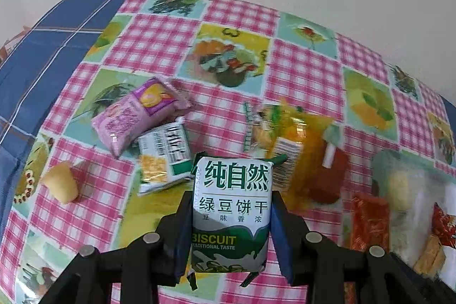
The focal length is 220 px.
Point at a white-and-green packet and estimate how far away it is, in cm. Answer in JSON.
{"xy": [163, 160], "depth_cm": 20.2}
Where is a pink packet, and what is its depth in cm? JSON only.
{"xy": [131, 118], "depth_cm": 21.0}
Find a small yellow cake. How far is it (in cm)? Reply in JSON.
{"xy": [60, 185], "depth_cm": 17.3}
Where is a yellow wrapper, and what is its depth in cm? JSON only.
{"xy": [297, 142], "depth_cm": 19.6}
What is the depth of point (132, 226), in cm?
19.5
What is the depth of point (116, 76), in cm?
26.8
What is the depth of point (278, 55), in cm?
30.8
